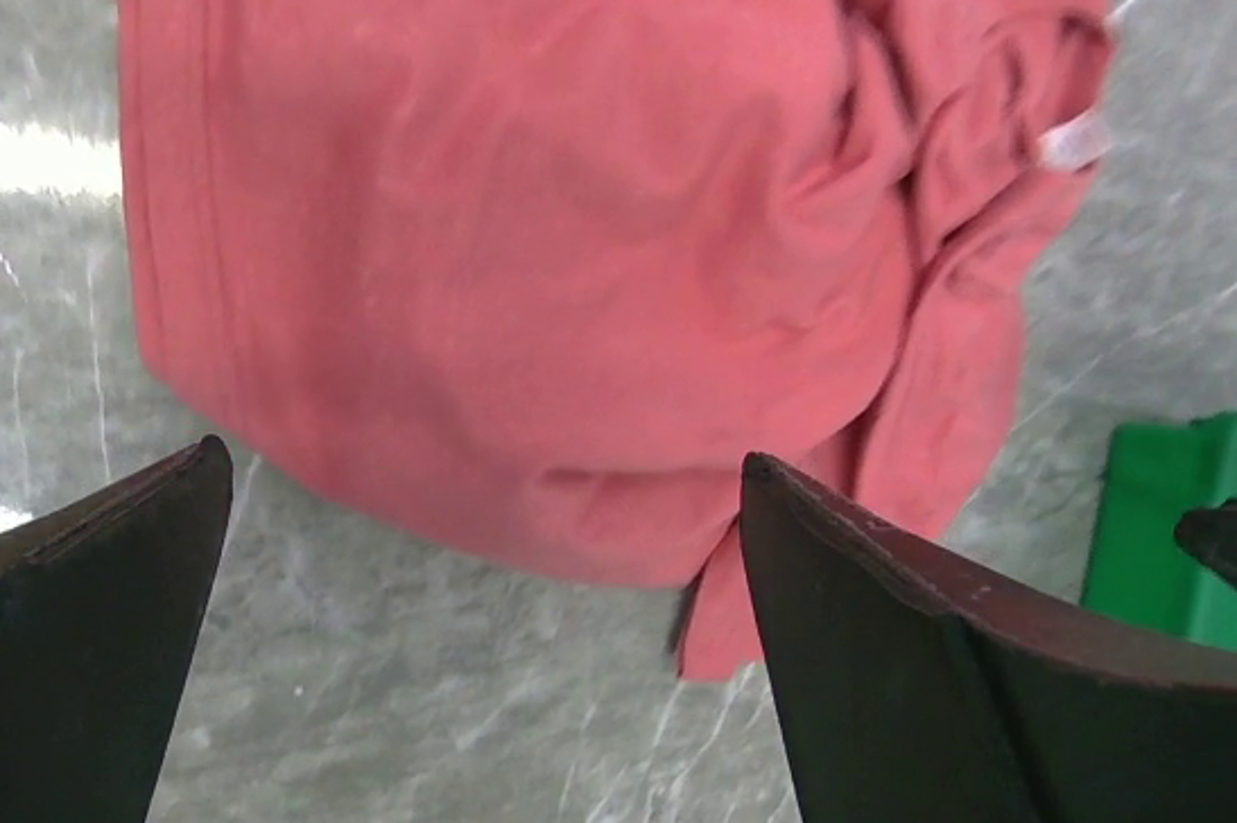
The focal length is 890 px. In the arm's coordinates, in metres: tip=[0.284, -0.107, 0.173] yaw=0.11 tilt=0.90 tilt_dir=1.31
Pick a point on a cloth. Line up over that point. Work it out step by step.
Cloth: pixel (582, 163)
Where the gripper would land: (308, 390)
Error right in the picture ≈ 0.085 m
Error up in the picture ≈ 0.075 m
Picture right, in the arm's axes = (cos(yaw), sin(yaw)) = (cos(0.11), sin(0.11)) = (0.994, 0.110)
Picture up, in the arm's axes = (-sin(yaw), cos(yaw)) = (-0.110, 0.994)
Move = error right × picture right + error up × picture up = 0.085 × (0.994, 0.110) + 0.075 × (-0.110, 0.994) = (0.076, 0.084) m
New position = tip + move = (0.284, -0.107) + (0.076, 0.084) = (0.360, -0.023) m
Distance to move = √(0.076² + 0.084²) = 0.113 m
Lined up to begin with (within 0.02 m)? 0.113 ≥ 0.02, so no
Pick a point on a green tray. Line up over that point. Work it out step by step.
Green tray: pixel (1170, 471)
Where the gripper would land: (308, 390)
Error right in the picture ≈ 0.423 m
Error up in the picture ≈ -0.050 m
Picture right, in the arm's axes = (cos(yaw), sin(yaw)) = (cos(0.11), sin(0.11)) = (0.994, 0.110)
Picture up, in the arm's axes = (-sin(yaw), cos(yaw)) = (-0.110, 0.994)
Move = error right × picture right + error up × picture up = 0.423 × (0.994, 0.110) + (-0.050) × (-0.110, 0.994) = (0.426, -0.003) m
New position = tip + move = (0.284, -0.107) + (0.426, -0.003) = (0.710, -0.110) m
Distance to move = √(0.426² + (-0.003)²) = 0.426 m
Lined up to begin with (within 0.02 m)? 0.426 ≥ 0.02, so no
